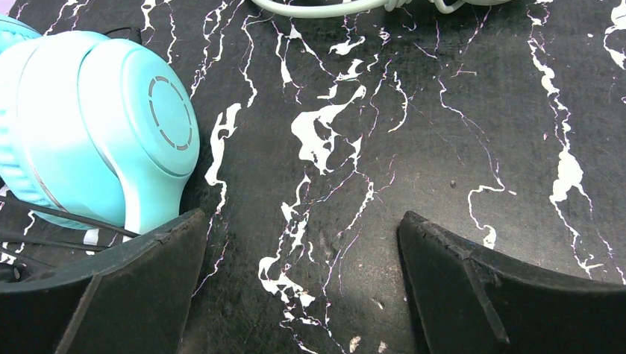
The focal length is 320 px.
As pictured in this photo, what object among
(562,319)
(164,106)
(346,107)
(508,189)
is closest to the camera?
(562,319)

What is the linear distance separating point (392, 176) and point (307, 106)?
0.063 m

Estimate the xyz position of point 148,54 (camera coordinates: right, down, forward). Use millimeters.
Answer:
(-71, -52, 136)

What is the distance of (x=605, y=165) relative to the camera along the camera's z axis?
0.508 ft

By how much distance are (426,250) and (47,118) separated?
142 mm

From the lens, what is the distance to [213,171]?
176 mm

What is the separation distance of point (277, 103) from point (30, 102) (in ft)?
0.368

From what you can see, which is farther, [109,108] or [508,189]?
[508,189]

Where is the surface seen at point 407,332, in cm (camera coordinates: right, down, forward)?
(4.0, 6.7, 13.7)

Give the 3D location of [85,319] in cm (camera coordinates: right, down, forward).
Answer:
(-4.8, 3.0, 6.7)

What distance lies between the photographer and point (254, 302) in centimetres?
14.8

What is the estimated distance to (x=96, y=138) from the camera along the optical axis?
0.113 metres

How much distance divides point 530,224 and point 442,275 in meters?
0.074

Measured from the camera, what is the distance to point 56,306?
2.33 inches

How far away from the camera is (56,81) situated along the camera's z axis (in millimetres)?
113

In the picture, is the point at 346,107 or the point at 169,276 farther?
the point at 346,107

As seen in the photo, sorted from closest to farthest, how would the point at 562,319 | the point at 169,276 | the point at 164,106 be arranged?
the point at 562,319 → the point at 169,276 → the point at 164,106

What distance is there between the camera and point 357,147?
0.173 metres

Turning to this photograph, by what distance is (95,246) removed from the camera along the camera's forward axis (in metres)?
0.166

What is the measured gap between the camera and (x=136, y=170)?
0.392ft

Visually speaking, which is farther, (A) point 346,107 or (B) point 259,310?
(A) point 346,107

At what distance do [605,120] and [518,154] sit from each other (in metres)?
0.049
